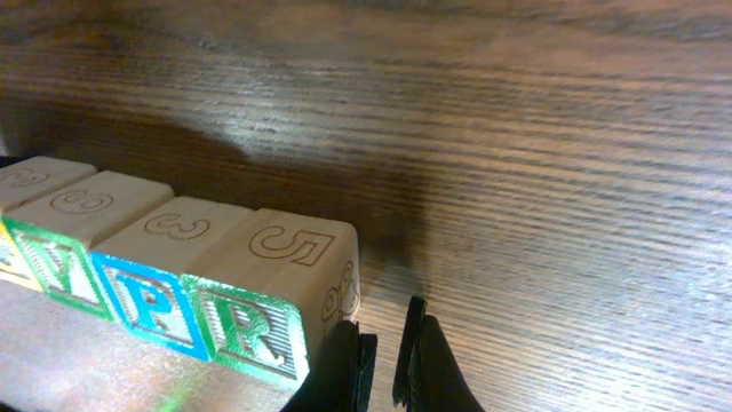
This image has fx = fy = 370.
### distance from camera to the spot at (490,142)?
It's about 75 millimetres away.

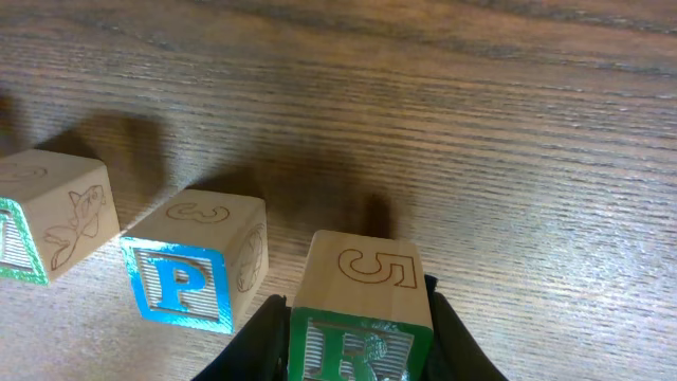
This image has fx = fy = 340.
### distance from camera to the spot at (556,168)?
It's about 94 millimetres away.

